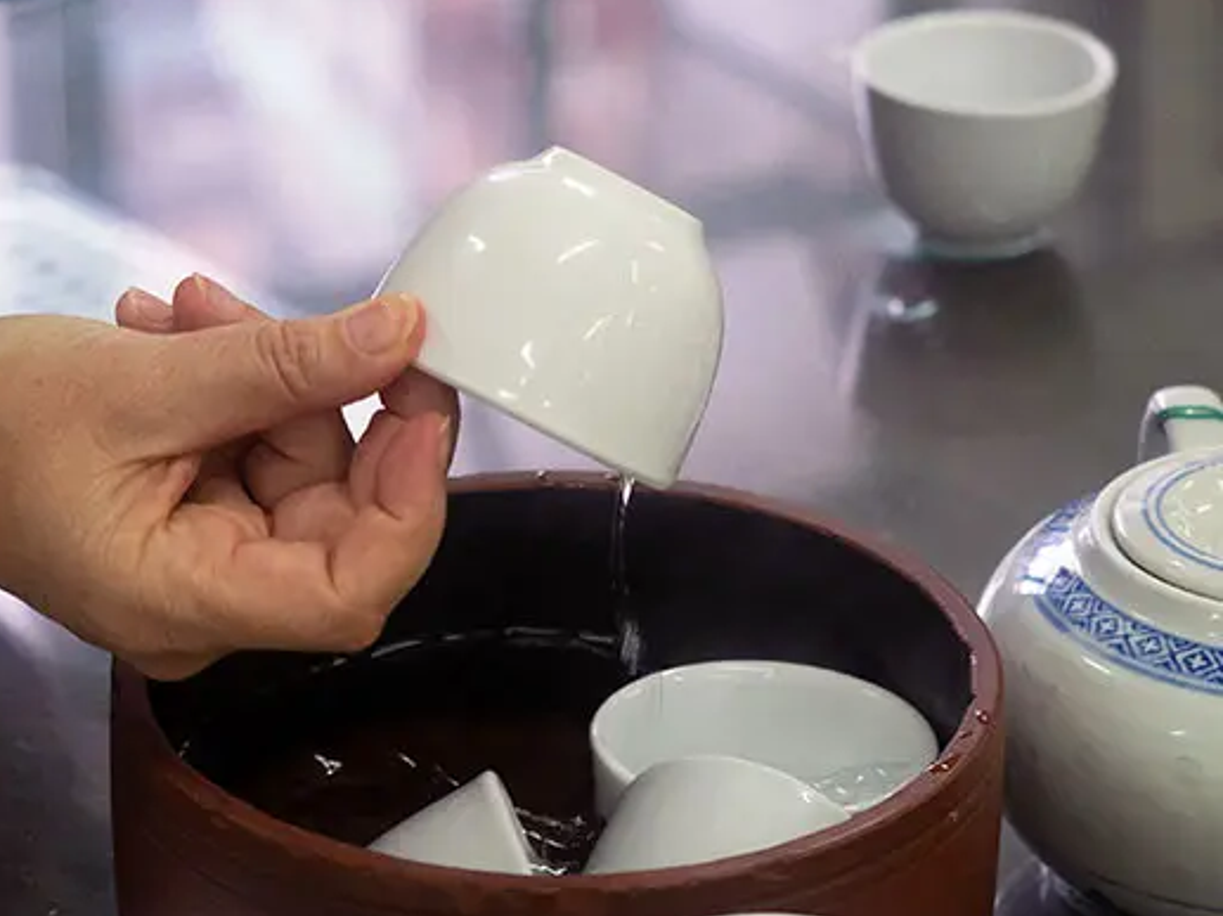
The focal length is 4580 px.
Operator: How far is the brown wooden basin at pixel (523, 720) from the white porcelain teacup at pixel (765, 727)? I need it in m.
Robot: That's roughly 0.06 m.
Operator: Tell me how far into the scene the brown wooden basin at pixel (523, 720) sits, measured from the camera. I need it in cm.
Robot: 107 cm, roughly.
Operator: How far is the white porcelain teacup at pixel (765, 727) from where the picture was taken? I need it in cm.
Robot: Depth: 104 cm.
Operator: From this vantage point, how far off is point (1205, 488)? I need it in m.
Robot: It's roughly 1.05 m from the lens.
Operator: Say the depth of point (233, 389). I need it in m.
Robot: 0.97 m.
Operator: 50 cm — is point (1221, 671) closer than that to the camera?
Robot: No
